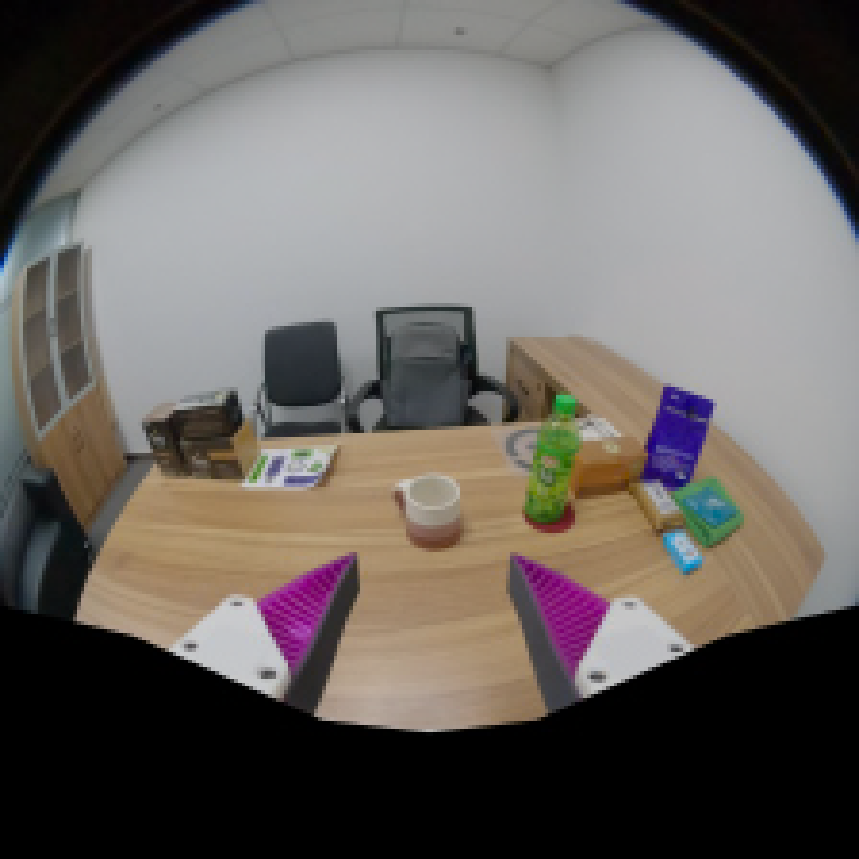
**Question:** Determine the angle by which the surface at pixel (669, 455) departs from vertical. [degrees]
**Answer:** 15°

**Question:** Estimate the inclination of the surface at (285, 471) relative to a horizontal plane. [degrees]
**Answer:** 1°

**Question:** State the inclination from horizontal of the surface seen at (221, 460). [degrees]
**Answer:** 88°

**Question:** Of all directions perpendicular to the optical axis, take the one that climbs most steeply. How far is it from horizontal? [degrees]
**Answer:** 60°

